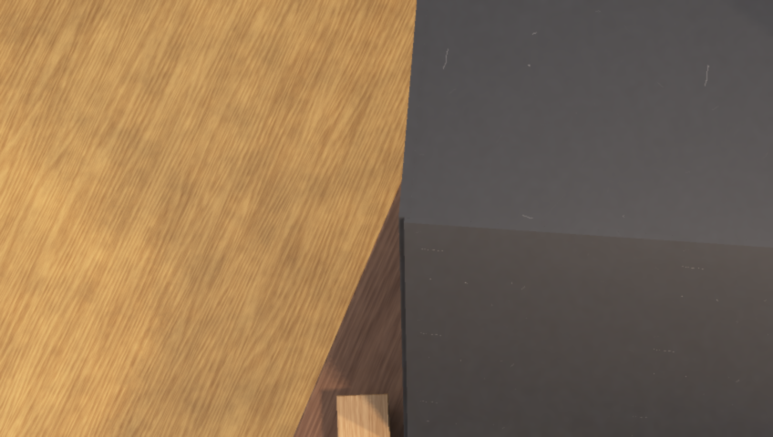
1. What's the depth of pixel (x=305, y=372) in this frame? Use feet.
Roughly 8.6 ft.
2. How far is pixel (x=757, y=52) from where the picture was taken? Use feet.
The depth is 4.5 ft.
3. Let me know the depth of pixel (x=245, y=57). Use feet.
Its depth is about 9.2 ft.
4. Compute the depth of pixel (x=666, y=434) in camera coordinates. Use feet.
It's roughly 5.6 ft from the lens.
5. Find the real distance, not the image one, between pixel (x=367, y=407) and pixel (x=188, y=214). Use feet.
The distance is about 3.0 ft.
